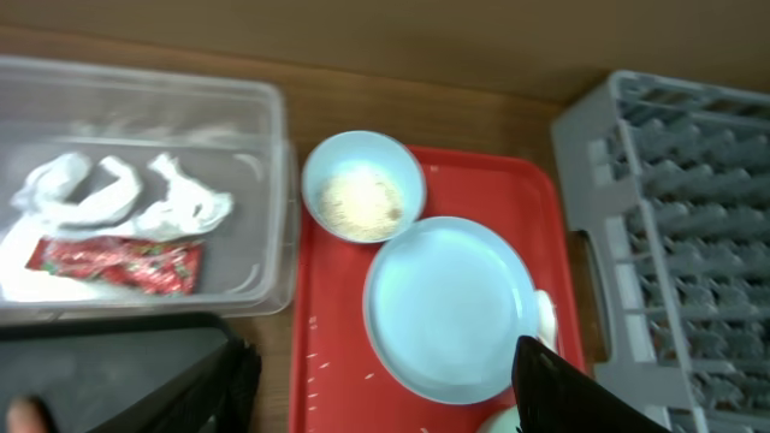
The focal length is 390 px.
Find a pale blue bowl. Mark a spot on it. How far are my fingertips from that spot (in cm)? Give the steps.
Where the fingertips would meet: pixel (381, 356), depth ≈ 9.5 cm
Pale blue bowl: pixel (354, 149), depth ≈ 41.4 cm
Forward = object depth - fingertip depth = 41.4 - 9.5 = 31.9 cm
Right of the fingertips ≈ -3.2 cm
Down from the fingertips ≈ -10.6 cm
Straight-line distance = sqrt(forward^2 + right^2 + down^2) = sqrt(31.9^2 + (-3.2)^2 + (-10.6)^2) = 33.8 cm
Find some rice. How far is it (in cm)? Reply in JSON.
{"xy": [362, 202], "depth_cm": 41.6}
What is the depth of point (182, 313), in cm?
33.0
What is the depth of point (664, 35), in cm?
43.8
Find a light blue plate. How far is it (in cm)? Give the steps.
Pixel: (450, 304)
Opposite edges: (409, 387), (488, 230)
Size in pixels = sqrt((488 - 409)^2 + (387 - 230)^2) = 176 px
True size ≈ 18.4 cm
Depth = focal length * true size / size in pixels = 390 * 18.4 / 176 = 40.8 cm
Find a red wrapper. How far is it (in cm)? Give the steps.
Pixel: (153, 266)
Opposite edges: (113, 283), (115, 237)
Size in pixels = sqrt((115 - 113)^2 + (283 - 237)^2) = 46 px
True size ≈ 4.0 cm
Depth = focal length * true size / size in pixels = 390 * 4.0 / 46 = 33.9 cm
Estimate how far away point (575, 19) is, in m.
0.415
